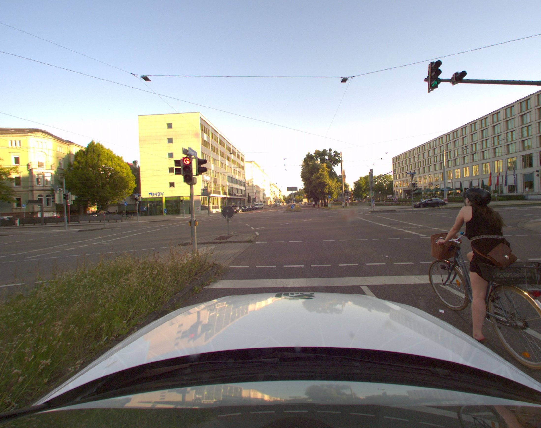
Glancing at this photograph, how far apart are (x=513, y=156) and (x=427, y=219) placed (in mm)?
60782

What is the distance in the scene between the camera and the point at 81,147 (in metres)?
57.2

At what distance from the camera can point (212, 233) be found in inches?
556

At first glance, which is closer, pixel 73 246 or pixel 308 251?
pixel 308 251

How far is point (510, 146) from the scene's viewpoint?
52.5m

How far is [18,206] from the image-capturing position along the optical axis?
178ft

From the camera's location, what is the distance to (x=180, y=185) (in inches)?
2178

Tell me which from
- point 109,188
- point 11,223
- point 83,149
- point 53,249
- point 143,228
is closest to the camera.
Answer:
point 53,249

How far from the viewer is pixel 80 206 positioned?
56326mm

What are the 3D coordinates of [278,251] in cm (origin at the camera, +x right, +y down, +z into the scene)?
(32, 122, 800)

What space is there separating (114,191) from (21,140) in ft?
55.5

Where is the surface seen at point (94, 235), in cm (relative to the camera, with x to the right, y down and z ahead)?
(-1202, 144, 1771)

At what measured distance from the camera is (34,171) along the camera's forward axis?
4739 centimetres

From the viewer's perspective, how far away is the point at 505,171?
5386cm

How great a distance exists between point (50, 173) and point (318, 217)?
180 feet

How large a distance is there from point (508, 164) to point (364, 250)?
241 ft

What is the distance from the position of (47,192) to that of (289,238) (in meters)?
57.3

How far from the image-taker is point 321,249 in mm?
7909

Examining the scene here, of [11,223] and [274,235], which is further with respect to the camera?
[11,223]

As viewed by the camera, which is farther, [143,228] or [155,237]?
[143,228]

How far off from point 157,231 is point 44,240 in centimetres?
662

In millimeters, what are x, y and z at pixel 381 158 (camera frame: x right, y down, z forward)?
(10841, -5261, 21978)

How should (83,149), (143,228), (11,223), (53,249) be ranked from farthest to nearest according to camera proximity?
(83,149), (11,223), (143,228), (53,249)
